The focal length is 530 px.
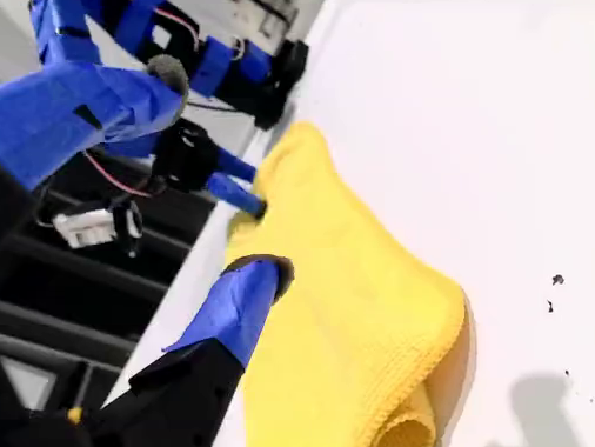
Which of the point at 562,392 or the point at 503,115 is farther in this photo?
the point at 503,115

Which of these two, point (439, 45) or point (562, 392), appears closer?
point (562, 392)

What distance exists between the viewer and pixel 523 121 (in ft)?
0.649

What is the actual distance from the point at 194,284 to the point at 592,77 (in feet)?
1.482

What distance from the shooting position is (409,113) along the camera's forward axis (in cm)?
28.9

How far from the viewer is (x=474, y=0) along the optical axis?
0.908 feet

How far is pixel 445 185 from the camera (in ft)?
0.747

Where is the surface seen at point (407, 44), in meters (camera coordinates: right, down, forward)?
(0.070, -0.114, 0.335)

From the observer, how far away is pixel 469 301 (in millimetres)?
185

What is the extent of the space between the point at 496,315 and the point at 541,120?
73mm

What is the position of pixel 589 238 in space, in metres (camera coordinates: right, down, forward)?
(0.084, 0.004, 0.151)

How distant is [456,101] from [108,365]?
3.488 feet

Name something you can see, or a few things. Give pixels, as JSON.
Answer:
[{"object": "towel", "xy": [335, 342]}]

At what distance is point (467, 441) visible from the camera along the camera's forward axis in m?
0.163

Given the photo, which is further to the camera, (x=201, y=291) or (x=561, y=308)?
(x=201, y=291)

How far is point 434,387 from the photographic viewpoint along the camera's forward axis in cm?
18.4

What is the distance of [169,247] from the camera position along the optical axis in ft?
5.026

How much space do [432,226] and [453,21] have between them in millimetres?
133
